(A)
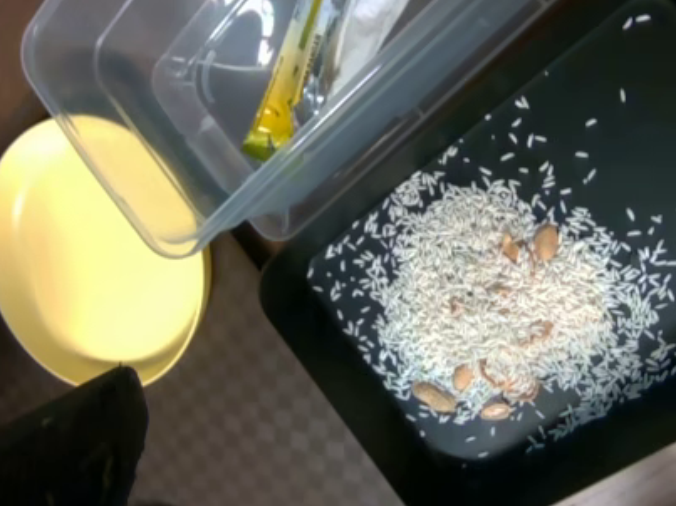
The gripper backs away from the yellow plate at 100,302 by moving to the right.
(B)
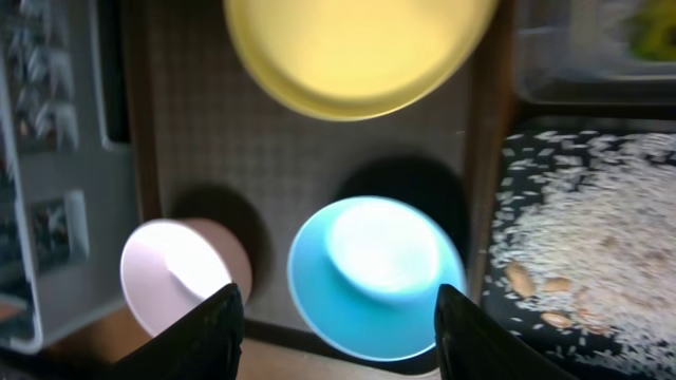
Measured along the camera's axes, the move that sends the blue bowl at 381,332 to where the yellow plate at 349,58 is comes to 25 mm to the left, 205 mm up and 8 mm back.
